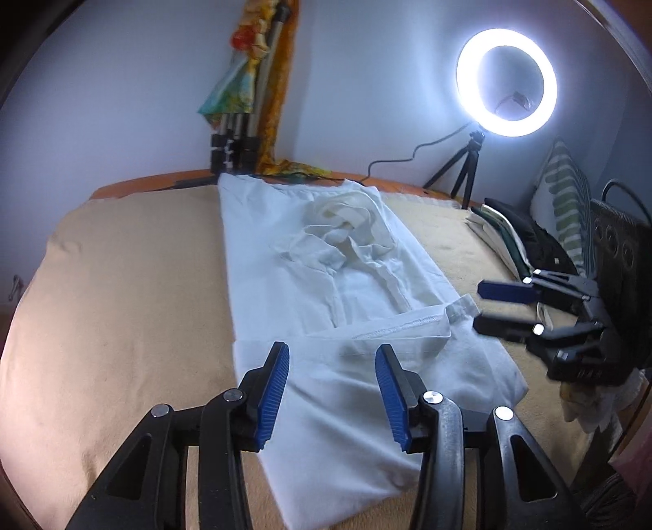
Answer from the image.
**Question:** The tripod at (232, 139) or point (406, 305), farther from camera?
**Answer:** the tripod at (232, 139)

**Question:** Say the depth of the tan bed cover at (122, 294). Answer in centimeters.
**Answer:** 17.3 cm

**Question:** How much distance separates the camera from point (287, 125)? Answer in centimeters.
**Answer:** 37.2 cm

